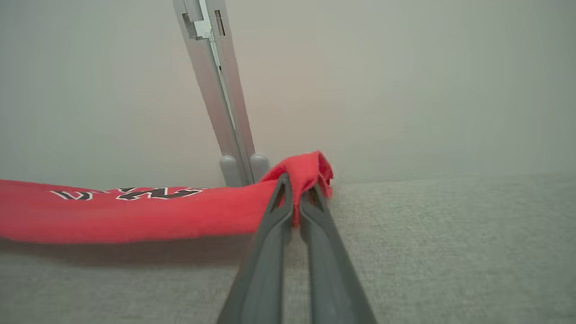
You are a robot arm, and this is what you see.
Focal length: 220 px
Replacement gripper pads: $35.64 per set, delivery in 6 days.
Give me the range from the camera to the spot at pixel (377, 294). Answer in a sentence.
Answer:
The z-distance from the camera to the spot at pixel (377, 294) is 12.6 centimetres.
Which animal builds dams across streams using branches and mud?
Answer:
The beaver
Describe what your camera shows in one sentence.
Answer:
A gripper is at the end of a piece of red fabric with dark and white markings, lying on a grey surface in front of a pale wall, with a metal stand-like object behind it.
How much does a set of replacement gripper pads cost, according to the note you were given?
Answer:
A set of replacement gripper pads costs $35.64.
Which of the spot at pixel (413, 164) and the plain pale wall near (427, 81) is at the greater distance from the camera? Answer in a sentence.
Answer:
Of the spot at pixel (413, 164) and the plain pale wall near (427, 81), the one farther from the camera is the spot at pixel (413, 164).
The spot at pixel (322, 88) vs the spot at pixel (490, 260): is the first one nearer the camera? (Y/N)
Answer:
N
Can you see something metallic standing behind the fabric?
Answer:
Yes, a silvery metal object is standing behind it.
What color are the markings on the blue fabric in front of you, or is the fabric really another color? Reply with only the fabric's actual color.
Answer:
Red
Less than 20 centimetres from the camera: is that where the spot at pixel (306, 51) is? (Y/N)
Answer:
N
